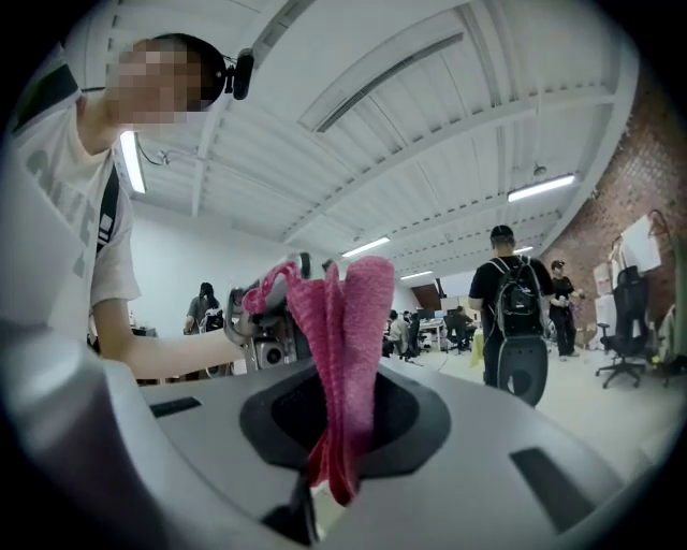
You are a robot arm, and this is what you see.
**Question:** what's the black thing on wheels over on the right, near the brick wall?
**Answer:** It's a black office chair.

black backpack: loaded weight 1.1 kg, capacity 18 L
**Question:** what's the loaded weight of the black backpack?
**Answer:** The black backpack's loaded weight is 1.1 kg.

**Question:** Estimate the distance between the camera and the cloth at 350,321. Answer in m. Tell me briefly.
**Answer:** That's 0.08 m.

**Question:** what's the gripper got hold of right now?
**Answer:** a folded pink cloth

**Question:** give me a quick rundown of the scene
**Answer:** It's a fisheye view of a big indoor workspace with a white ceiling, strip lights and a brick wall on the right. A person in a white t-shirt with a head-mounted device leans in on the left, and a pink fabric item is up close in the middle. Several other people are in the background, including one in black wearing a backpack.

